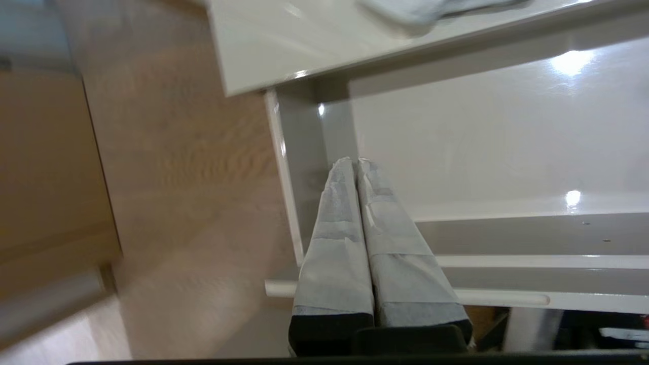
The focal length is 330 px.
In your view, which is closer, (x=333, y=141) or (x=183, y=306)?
(x=333, y=141)

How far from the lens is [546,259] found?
38.5 centimetres

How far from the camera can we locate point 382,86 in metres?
0.586

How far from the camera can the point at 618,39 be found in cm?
46.1

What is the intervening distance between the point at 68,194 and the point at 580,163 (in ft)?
5.591

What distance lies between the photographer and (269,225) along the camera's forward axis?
47.39 inches

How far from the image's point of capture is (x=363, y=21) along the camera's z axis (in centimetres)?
37.9

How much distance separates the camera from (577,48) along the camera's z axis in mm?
478

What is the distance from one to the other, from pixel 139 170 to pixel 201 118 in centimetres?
42.4

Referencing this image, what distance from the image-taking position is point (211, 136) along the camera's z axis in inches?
49.32

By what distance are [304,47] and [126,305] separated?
1703 mm

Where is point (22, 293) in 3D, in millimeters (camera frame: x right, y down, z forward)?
(-1116, 395, 1205)

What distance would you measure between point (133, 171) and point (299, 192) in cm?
123.5

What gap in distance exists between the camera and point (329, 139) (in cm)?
63.7

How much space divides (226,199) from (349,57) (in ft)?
3.243

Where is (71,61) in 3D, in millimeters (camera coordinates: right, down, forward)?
(-1144, -561, 1472)

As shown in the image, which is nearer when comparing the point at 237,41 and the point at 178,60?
the point at 237,41

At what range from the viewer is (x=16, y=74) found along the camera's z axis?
1.290 meters

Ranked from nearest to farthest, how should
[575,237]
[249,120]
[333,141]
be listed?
1. [575,237]
2. [333,141]
3. [249,120]

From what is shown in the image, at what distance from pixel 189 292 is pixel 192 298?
0.030 m

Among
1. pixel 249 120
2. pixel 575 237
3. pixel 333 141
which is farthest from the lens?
pixel 249 120

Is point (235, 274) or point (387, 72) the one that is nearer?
point (387, 72)

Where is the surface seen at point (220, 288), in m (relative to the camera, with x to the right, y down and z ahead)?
(-0.431, 0.419, 1.344)
